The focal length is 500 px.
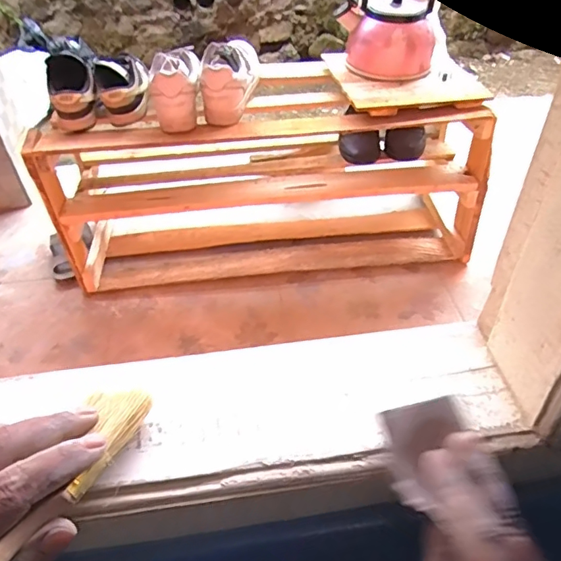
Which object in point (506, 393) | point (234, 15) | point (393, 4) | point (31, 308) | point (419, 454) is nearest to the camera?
point (419, 454)

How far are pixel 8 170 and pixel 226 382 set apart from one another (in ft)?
4.40

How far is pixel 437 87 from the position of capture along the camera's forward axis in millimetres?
1062

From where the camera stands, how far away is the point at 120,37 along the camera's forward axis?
211.6 cm

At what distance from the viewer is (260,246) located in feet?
4.38

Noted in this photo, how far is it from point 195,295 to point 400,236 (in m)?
0.56

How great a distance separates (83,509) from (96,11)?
2.23 m

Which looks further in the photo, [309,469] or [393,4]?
[393,4]

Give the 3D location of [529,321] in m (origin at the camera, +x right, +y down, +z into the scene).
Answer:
(0.139, 0.023, 0.282)

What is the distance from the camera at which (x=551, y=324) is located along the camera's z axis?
0.857 ft

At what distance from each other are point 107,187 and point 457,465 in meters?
1.10

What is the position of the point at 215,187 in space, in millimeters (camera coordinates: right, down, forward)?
(-147, -211, 1145)

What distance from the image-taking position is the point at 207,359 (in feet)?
1.12

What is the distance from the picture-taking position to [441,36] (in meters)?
2.08

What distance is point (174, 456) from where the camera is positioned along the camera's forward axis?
28.9 cm

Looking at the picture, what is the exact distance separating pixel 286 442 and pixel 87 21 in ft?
7.38

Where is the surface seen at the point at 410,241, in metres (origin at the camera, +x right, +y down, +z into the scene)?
(0.328, -0.097, 1.272)

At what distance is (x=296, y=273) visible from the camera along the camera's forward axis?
1.24 meters

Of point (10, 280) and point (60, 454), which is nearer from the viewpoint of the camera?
point (60, 454)

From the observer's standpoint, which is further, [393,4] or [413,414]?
[393,4]

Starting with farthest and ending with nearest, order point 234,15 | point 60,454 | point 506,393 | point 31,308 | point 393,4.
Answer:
point 234,15, point 31,308, point 393,4, point 506,393, point 60,454

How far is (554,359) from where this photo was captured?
0.26 metres

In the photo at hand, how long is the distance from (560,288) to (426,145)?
1060 millimetres
